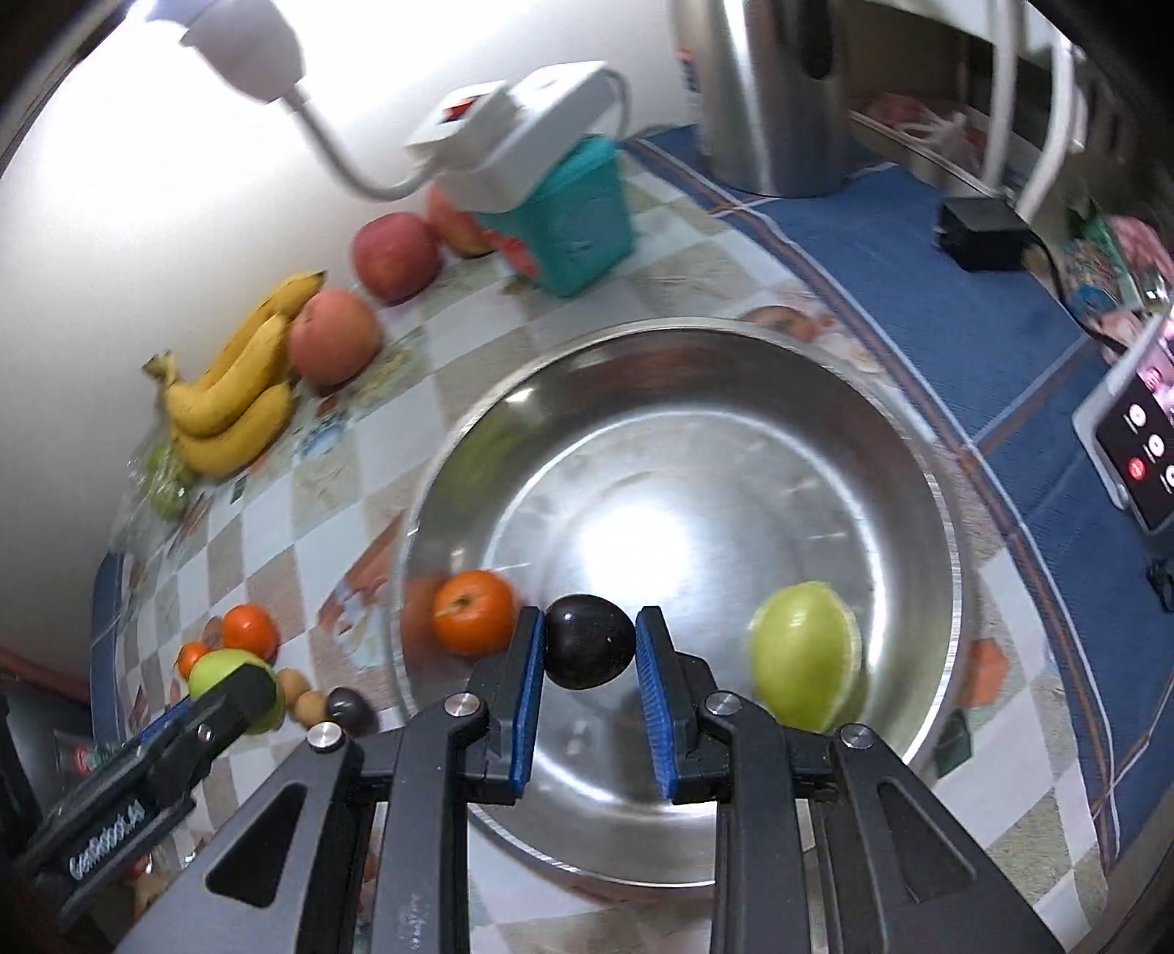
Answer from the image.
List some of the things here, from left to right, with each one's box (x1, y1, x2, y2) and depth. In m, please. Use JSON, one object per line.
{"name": "yellow banana", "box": [161, 313, 288, 437], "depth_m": 0.275}
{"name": "yellow banana", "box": [171, 382, 294, 478], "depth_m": 0.295}
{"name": "yellow banana", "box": [193, 271, 327, 390], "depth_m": 0.282}
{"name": "small brown nut", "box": [200, 616, 223, 649], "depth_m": 0.261}
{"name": "small brown nut", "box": [276, 668, 311, 712], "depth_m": 0.202}
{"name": "small brown nut", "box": [292, 690, 327, 729], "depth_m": 0.187}
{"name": "red apple", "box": [351, 212, 442, 305], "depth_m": 0.281}
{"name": "large metal bowl", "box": [392, 318, 963, 888], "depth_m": 0.197}
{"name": "red apple", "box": [426, 183, 494, 258], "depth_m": 0.283}
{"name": "teal plastic container", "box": [475, 136, 634, 297], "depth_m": 0.219}
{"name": "green pear", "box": [750, 581, 861, 732], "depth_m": 0.127}

